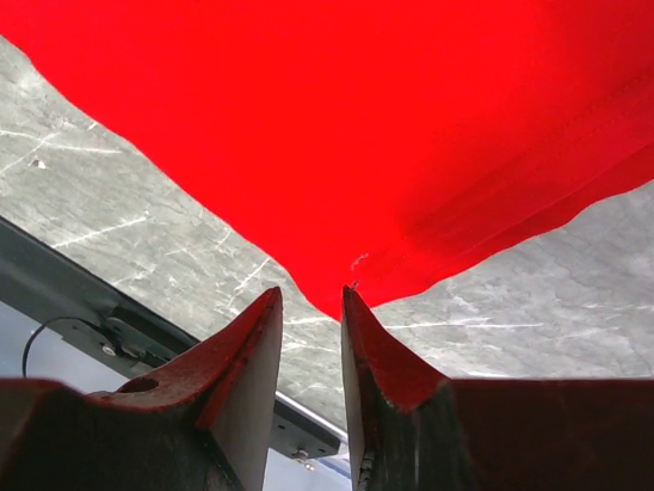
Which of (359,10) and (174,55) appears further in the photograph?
(174,55)

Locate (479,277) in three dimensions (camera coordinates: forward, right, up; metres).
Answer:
(0.194, 0.063, -0.013)

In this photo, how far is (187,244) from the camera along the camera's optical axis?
0.237 m

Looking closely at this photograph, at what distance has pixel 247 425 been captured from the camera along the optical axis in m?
0.093

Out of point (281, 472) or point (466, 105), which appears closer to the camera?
point (466, 105)

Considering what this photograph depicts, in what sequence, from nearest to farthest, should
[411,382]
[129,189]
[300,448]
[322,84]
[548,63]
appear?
[411,382] < [548,63] < [322,84] < [129,189] < [300,448]

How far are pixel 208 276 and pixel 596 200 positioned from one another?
0.185 meters

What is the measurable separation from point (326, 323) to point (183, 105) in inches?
5.29

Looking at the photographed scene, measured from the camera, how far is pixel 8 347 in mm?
435

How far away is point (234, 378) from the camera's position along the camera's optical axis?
0.081 meters

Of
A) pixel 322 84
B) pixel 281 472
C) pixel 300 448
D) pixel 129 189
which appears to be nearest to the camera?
pixel 322 84

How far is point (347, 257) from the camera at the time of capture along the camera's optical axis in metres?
0.206

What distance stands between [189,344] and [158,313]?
0.033 metres

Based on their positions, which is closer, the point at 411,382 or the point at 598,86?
the point at 411,382

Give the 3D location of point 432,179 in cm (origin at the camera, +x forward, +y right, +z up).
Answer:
(16.3, 3.7, 2.3)

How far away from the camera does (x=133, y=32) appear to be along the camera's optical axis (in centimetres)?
15.5

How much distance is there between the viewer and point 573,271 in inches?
6.94

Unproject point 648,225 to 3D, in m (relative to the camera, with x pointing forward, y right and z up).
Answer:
(0.153, 0.106, 0.007)

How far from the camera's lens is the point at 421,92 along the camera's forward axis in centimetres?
14.0

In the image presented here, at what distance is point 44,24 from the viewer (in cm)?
16.1

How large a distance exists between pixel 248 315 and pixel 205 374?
3.8 cm

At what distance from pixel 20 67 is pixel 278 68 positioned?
0.370 feet
